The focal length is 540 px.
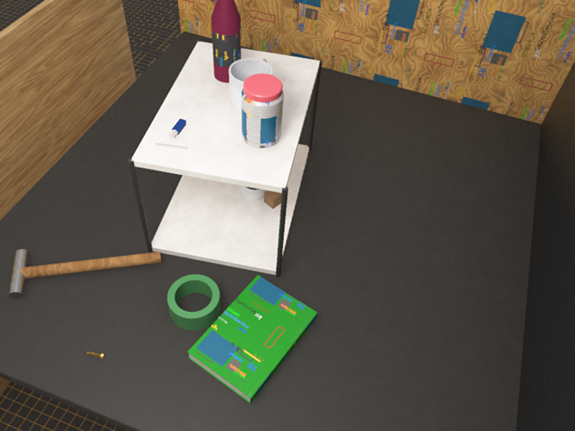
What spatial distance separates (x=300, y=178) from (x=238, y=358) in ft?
1.71

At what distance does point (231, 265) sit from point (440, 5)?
2.982 ft

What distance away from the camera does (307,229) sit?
1.28m

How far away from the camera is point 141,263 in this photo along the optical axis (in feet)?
3.86

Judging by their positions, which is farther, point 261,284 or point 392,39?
point 392,39

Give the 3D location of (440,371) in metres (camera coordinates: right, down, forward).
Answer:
(0.304, 0.308, 1.067)

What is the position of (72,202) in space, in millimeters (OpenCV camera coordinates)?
(-518, -32, 1296)

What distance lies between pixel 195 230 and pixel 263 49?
2.591 ft

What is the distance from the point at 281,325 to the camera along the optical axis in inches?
42.68

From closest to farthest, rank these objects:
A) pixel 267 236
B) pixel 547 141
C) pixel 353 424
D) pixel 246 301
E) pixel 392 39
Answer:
1. pixel 353 424
2. pixel 246 301
3. pixel 267 236
4. pixel 547 141
5. pixel 392 39

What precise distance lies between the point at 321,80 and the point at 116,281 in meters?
0.91

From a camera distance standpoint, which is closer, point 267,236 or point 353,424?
point 353,424

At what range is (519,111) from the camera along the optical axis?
1602mm

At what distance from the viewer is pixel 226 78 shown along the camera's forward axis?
1173 mm

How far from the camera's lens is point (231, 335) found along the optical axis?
1063 millimetres

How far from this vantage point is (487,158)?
1491mm

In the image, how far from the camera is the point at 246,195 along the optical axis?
51.50 inches

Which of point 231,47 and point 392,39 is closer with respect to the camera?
point 231,47

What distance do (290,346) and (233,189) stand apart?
0.45 metres

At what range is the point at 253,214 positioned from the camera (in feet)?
4.22

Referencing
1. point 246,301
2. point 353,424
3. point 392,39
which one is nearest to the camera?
point 353,424

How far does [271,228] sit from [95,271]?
0.40 metres

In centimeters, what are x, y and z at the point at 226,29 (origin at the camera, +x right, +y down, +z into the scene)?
(-12.4, -37.4, 108.5)
